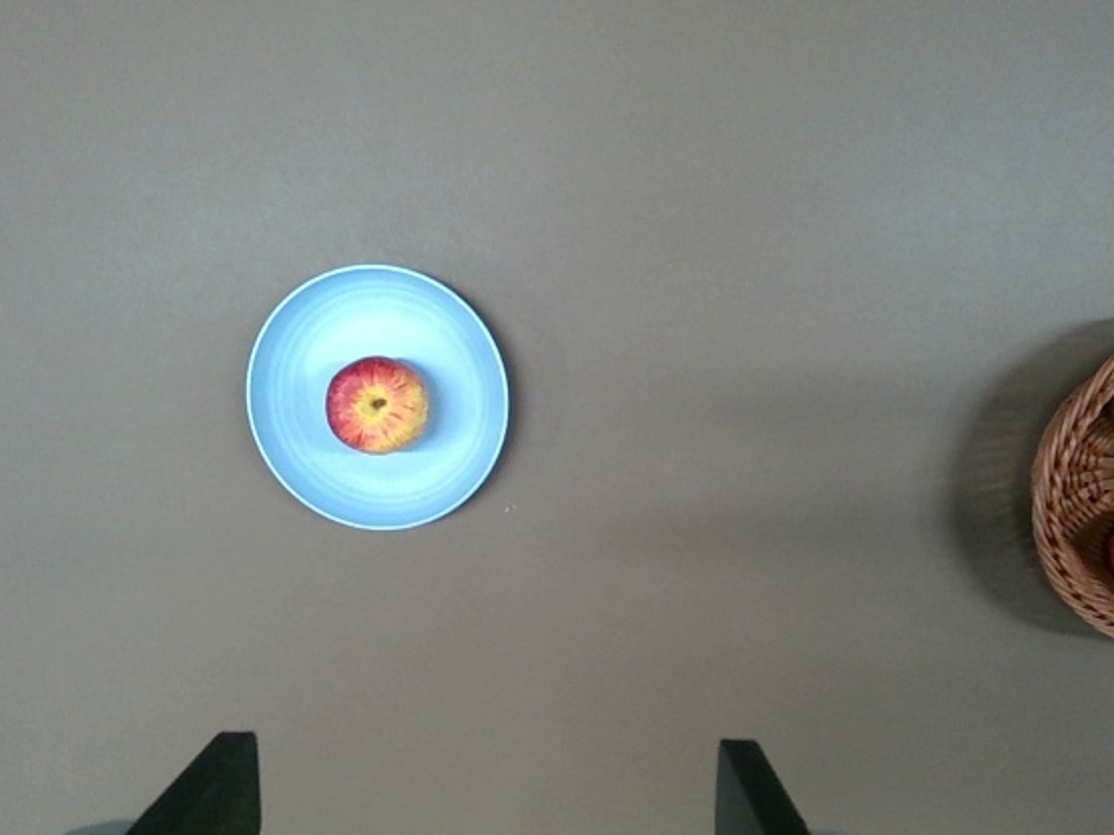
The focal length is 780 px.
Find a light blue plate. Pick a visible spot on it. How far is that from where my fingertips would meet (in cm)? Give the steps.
Where the fingertips would meet: pixel (489, 784), depth ≈ 16.4 cm
Light blue plate: pixel (356, 312), depth ≈ 58.5 cm
Ahead = object depth − fingertip depth = 58.5 − 16.4 = 42.1 cm
Right of the fingertips ≈ -12.7 cm
Down from the fingertips ≈ -19.7 cm
Total distance = √(ahead² + right² + down²) = √(42.1² + (-12.7)² + (-19.7)²) = 48.2 cm
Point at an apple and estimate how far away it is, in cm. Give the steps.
Pixel: (378, 402)
Edges: (326, 404), (428, 404)
Apparent size = 428 − 326 = 102 px
Actual size ≈ 7.0 cm
Distance = focal length × actual size ÷ apparent size = 780 × 7.0 ÷ 102 = 53.5 cm
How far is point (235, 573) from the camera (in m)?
0.645
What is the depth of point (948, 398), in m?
0.583
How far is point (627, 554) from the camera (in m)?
0.624
